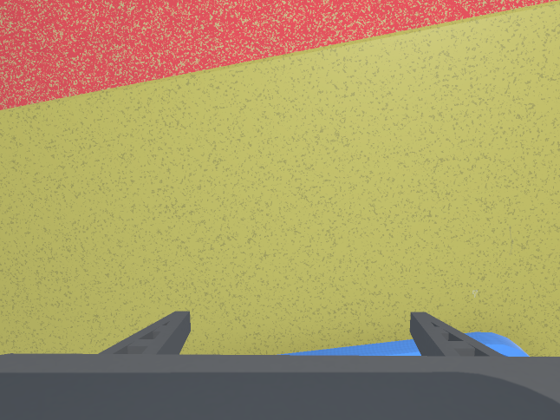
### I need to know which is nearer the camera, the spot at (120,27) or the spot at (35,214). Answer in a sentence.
In the depth comparison of the spot at (120,27) and the spot at (35,214), the closer one is the spot at (35,214).

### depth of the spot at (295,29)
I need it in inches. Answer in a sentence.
Relative to the camera, the spot at (295,29) sits at a depth of 36.5 inches.

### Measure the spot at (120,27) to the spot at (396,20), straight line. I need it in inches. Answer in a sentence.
A straight line from the spot at (120,27) to the spot at (396,20) would be 26.1 inches long.

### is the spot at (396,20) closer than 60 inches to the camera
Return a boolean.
true

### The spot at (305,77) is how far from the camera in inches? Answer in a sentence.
Relative to the camera, the spot at (305,77) sits at a depth of 7.1 inches.

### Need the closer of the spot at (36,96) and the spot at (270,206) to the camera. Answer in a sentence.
Of the spot at (36,96) and the spot at (270,206), the lower depth value goes to the spot at (270,206).

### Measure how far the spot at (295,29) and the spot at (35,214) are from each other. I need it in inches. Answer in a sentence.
Measured in 3D, the distance from the spot at (295,29) to the spot at (35,214) is 33.9 inches.

